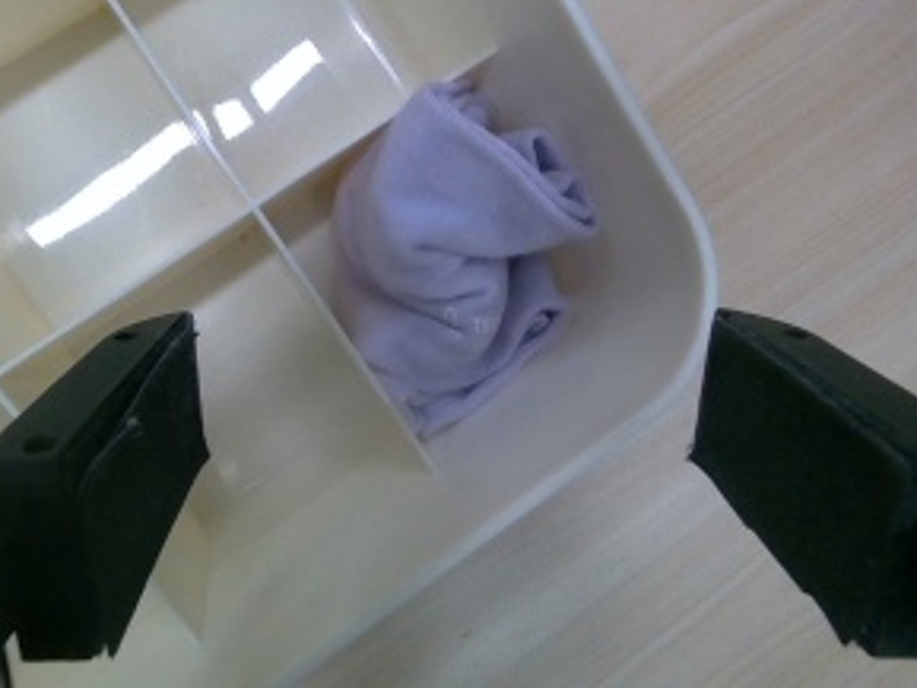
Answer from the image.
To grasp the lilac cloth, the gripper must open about 58 mm.
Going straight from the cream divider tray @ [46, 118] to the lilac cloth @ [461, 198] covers 104 mm.
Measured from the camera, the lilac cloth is 132 mm away.
